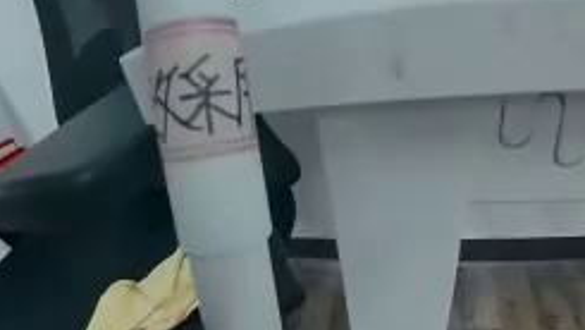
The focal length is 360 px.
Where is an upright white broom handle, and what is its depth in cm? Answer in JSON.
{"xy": [208, 168], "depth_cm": 7.5}
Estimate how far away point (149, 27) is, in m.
0.07
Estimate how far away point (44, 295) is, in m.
0.47
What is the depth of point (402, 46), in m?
0.07
